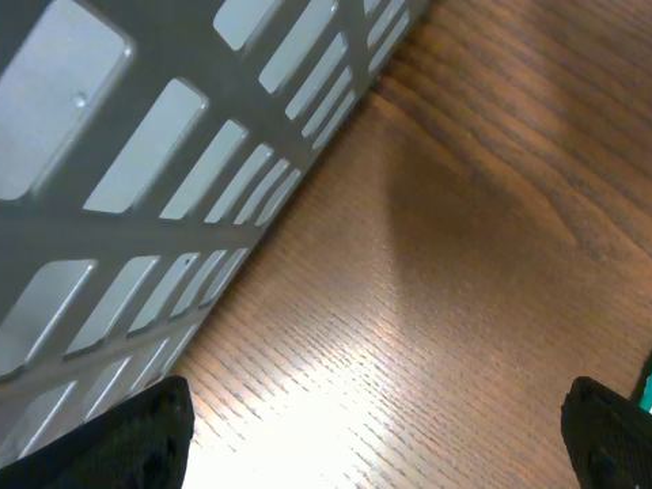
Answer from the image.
the grey basket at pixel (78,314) separation from fingertips ... 78 millimetres
